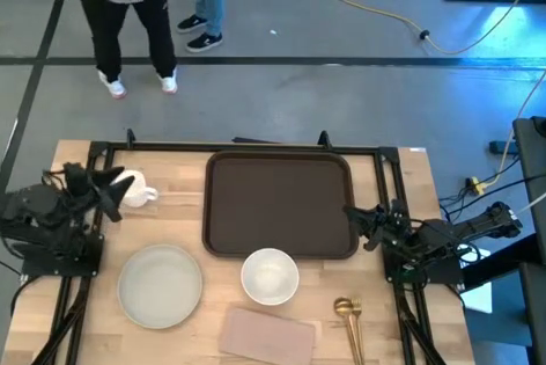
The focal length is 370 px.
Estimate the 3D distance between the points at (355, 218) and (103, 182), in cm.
59.2
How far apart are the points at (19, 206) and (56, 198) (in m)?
0.11
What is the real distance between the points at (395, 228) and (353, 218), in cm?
9.4
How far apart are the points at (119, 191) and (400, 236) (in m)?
0.64
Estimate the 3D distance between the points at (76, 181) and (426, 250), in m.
0.75
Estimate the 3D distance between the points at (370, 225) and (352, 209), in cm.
6.0
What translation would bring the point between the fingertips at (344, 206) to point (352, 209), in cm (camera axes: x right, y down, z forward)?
1.6, 0.6, -1.3
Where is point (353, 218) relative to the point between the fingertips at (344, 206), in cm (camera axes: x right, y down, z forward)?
1.7, 2.8, -1.6
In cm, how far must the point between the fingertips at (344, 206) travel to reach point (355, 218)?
4.0
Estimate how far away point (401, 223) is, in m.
0.81
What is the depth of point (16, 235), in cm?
89.0
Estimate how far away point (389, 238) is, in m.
0.85
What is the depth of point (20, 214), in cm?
72.6
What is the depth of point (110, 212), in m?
0.74
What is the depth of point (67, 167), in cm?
73.8
